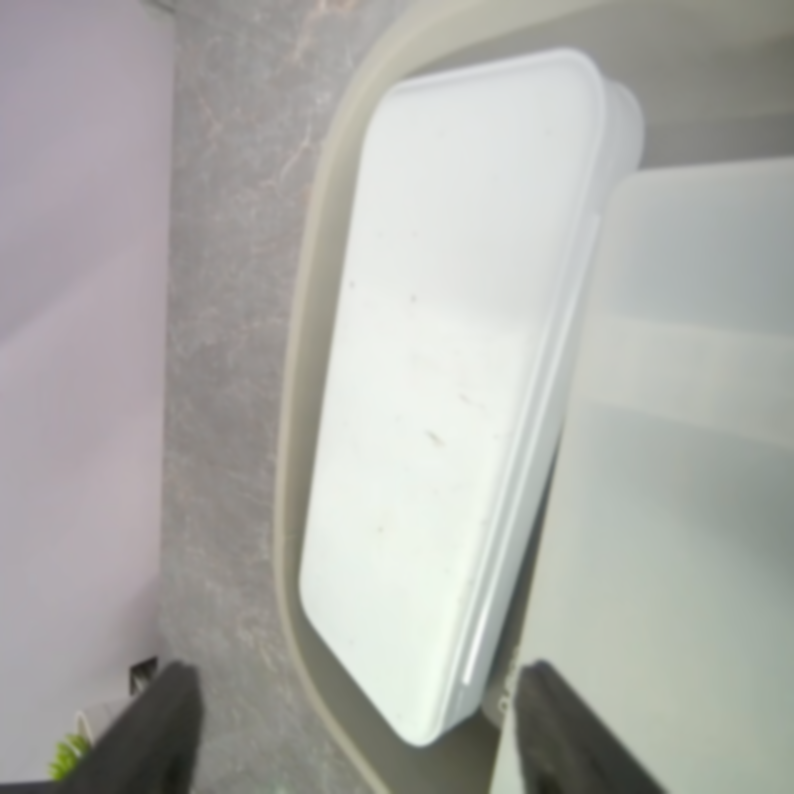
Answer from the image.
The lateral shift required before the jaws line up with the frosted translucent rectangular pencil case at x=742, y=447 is 0.08 metres right.
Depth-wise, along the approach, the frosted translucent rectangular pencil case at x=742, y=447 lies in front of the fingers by 0.03 metres.
